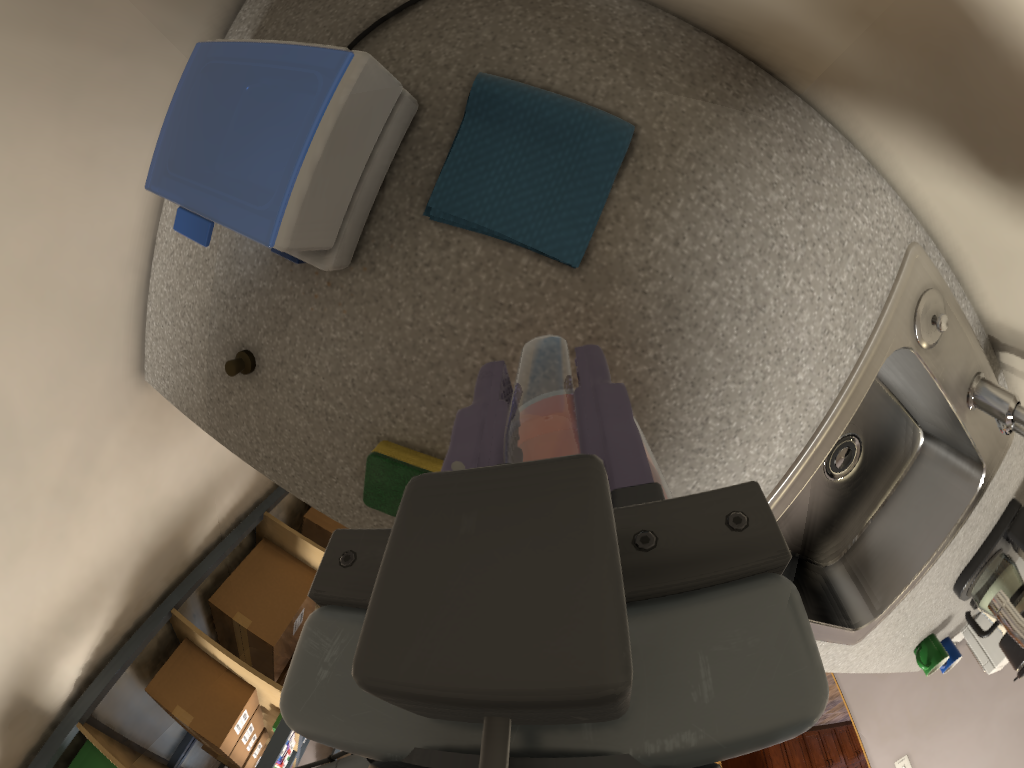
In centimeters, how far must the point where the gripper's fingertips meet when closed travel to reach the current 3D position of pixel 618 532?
9.6

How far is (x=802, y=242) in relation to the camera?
10.04 inches

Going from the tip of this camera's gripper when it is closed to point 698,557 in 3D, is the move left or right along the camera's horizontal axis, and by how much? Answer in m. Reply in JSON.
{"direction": "right", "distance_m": 0.018}

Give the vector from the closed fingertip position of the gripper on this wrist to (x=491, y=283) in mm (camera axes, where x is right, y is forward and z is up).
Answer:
(-30, 145, 79)

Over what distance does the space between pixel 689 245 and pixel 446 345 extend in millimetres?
217

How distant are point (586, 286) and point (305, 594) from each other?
1.11 meters

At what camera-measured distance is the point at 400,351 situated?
33.1 cm

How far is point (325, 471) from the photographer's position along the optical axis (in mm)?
387

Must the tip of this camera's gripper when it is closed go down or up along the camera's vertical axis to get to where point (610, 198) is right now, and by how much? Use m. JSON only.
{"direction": "up", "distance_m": 0.142}

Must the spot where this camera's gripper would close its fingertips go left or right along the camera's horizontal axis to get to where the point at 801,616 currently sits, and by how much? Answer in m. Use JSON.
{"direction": "right", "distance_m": 0.031}

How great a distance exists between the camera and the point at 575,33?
224 millimetres

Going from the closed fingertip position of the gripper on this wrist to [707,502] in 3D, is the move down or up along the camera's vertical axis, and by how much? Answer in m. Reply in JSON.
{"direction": "down", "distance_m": 0.023}

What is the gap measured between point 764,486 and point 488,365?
0.34 metres

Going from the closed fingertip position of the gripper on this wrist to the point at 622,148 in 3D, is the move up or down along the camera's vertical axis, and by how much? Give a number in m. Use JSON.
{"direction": "up", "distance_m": 0.176}

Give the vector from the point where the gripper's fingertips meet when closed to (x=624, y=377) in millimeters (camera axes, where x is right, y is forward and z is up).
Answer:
(80, 157, 5)

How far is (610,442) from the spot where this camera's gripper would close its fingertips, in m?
0.06

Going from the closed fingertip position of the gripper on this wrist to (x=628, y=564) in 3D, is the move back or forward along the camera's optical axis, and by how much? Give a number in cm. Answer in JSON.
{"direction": "back", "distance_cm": 9.8}

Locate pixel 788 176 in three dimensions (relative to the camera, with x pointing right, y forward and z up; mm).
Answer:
(235, 238, 177)

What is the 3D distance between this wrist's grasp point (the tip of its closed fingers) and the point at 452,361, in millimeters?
183

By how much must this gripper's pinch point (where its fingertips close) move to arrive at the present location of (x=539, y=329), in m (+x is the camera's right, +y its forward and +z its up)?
(0.008, 0.153, 0.043)
